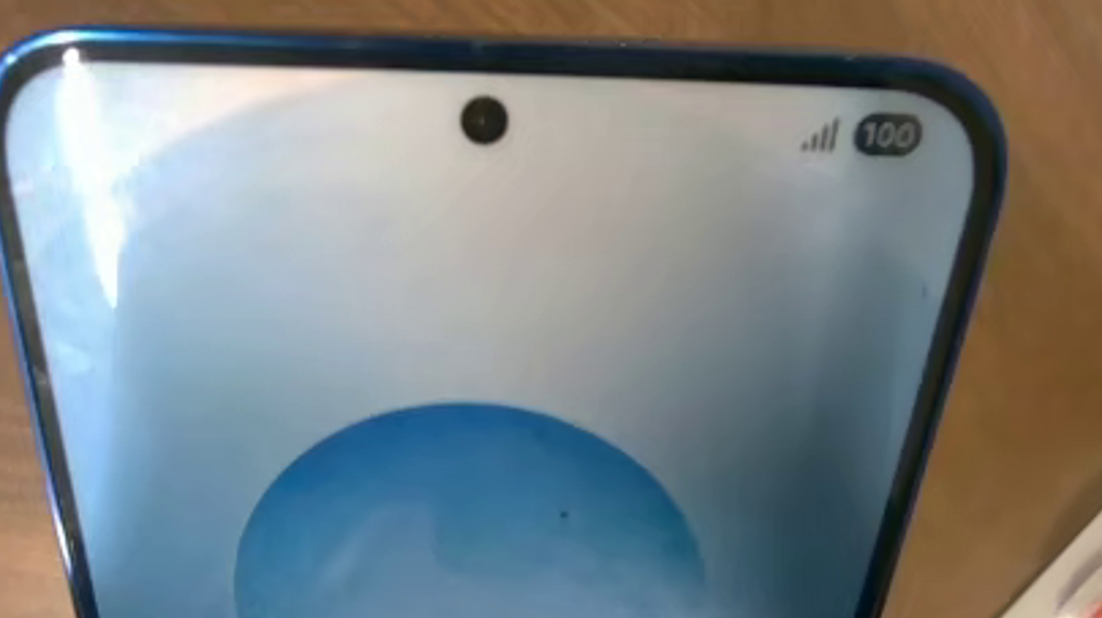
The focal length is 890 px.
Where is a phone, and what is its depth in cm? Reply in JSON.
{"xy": [491, 311], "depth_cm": 6.9}
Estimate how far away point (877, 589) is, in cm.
7.9
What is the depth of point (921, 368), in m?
0.07
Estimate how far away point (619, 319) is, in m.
0.07
